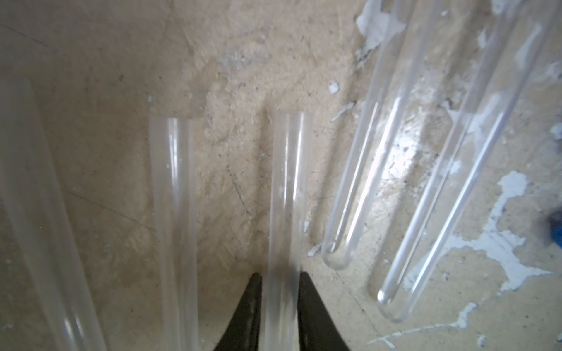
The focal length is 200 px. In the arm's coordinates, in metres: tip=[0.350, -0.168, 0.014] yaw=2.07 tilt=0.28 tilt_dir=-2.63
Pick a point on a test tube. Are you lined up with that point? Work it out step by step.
Test tube: at (289, 233)
Where the gripper would land: (280, 284)
Gap right in the image ~ 0.004 m
Gap up in the image ~ 0.025 m
Image right, in the arm's axes = (cos(yaw), sin(yaw)) = (cos(2.07), sin(2.07)) = (-0.479, 0.878)
Image up, in the arm's axes = (-sin(yaw), cos(yaw)) = (-0.878, -0.479)
Move = gap right * image right + gap up * image up = 0.004 * (-0.479, 0.878) + 0.025 * (-0.878, -0.479) = (-0.024, -0.008) m
Target = tip + move = (0.350, -0.168) + (-0.024, -0.008) = (0.326, -0.176) m
Distance to move = sqrt((-0.024)**2 + (-0.008)**2) = 0.025 m
Lined up (within 0.02 m)? 0.025 >= 0.02, so no
